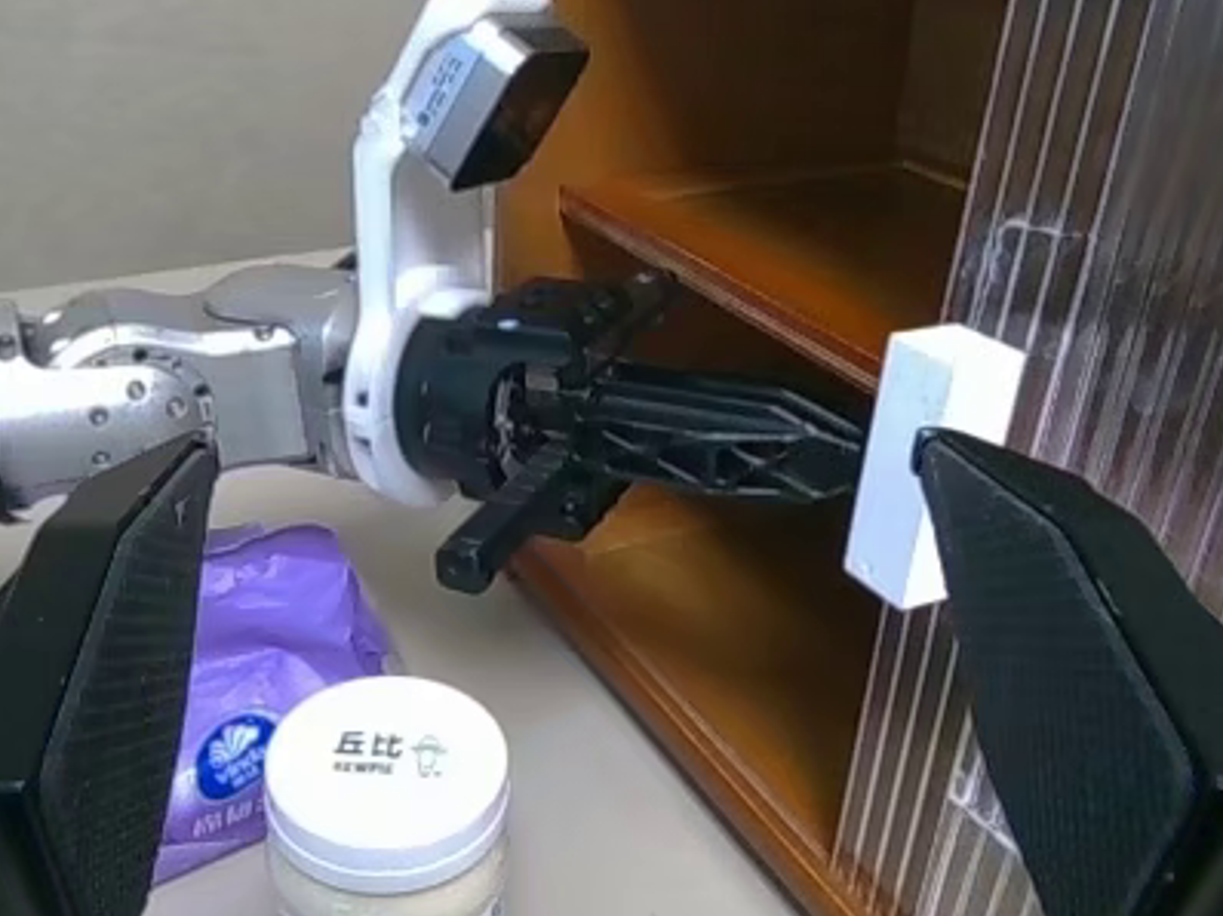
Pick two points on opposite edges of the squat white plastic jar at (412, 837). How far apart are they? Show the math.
True size: about 4.9 cm
Edge pixels: (268, 837), (505, 837)
Size in the image = 505 - 268 = 237 px
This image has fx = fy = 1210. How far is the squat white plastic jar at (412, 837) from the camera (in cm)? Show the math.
Depth = focal length * true size / size in the image = 1210 * 4.9 / 237 = 25.0 cm
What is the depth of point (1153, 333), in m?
0.205
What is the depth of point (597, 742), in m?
0.387
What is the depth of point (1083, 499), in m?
0.090
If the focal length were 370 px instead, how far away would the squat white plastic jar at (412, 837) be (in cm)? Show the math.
Depth = focal length * true size / size in the image = 370 * 4.9 / 237 = 7.6 cm
